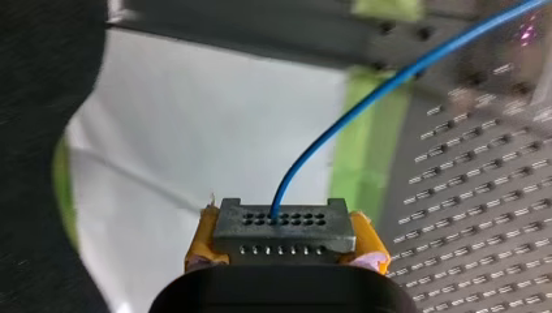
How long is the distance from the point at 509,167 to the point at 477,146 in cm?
2.7

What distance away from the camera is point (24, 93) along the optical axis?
0.408 m

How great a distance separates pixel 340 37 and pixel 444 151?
12.6 cm

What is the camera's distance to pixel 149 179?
492mm

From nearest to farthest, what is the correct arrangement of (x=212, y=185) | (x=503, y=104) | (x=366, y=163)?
(x=503, y=104) → (x=366, y=163) → (x=212, y=185)

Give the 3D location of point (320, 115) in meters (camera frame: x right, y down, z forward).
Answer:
(0.039, -0.047, 0.353)

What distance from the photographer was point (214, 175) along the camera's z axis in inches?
17.21

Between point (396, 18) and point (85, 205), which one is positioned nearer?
point (396, 18)

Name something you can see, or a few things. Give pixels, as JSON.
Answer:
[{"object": "connector", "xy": [283, 226]}]

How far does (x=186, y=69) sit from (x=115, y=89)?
0.383ft

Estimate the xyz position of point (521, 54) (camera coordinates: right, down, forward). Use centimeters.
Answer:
(16.6, -7.7, 26.8)

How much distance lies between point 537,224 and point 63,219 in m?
0.600

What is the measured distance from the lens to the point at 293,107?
36.3 cm

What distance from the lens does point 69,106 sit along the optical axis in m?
0.476

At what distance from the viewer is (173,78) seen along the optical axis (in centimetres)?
42.2

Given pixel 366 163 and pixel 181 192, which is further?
pixel 181 192

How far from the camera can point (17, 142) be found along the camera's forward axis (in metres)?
0.455

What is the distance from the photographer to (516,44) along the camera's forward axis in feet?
0.878
